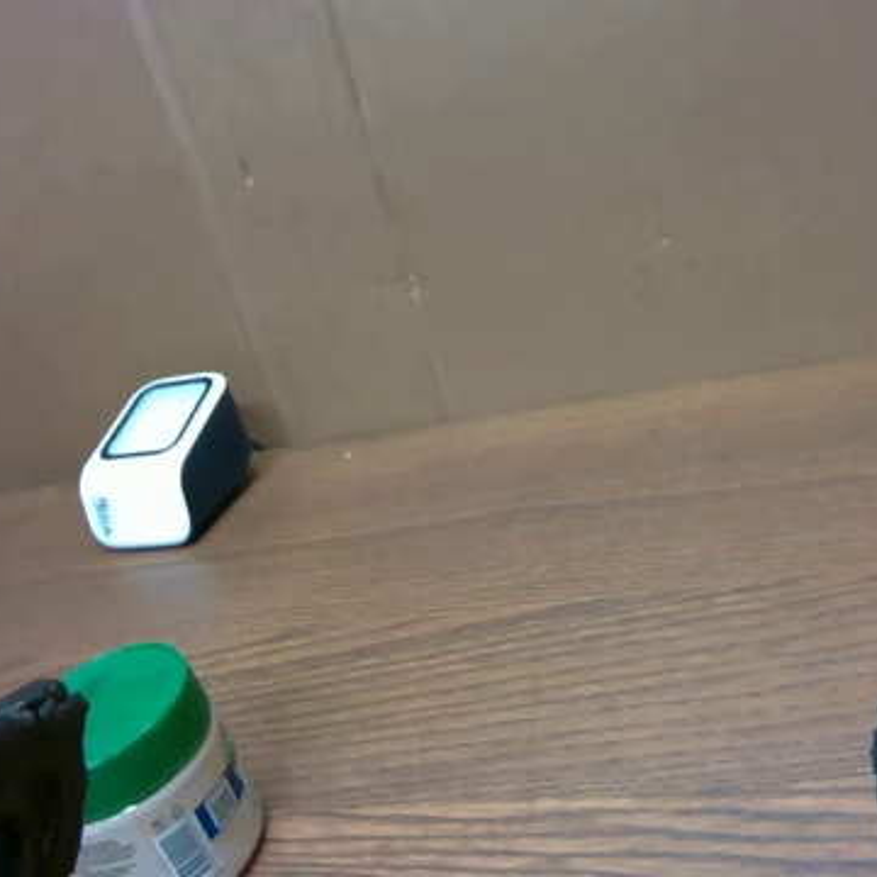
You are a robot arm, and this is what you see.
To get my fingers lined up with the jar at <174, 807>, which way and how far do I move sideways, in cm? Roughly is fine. left by 12
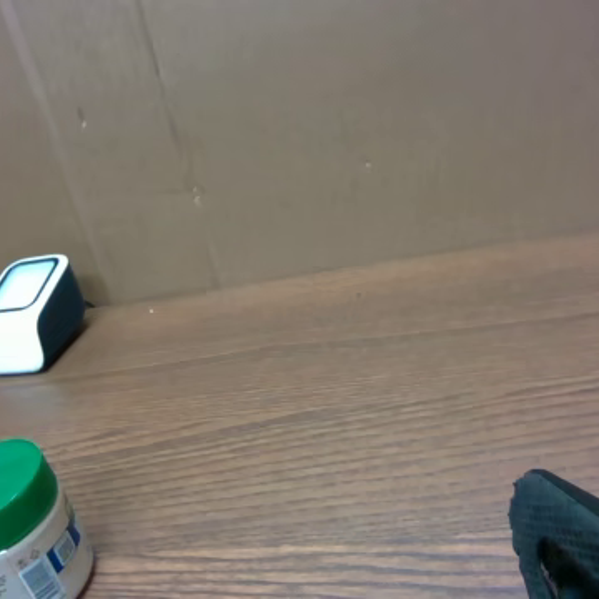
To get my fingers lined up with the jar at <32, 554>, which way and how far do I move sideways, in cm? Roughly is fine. left by 11
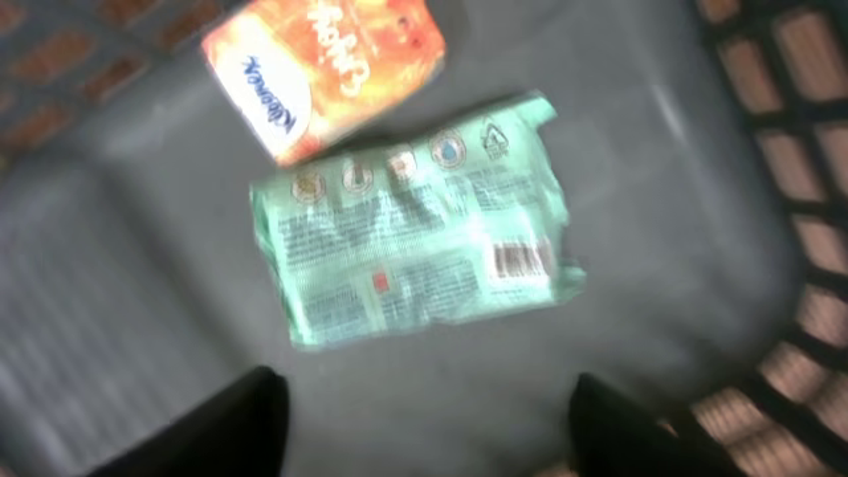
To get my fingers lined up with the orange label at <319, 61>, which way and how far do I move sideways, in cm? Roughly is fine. left by 4
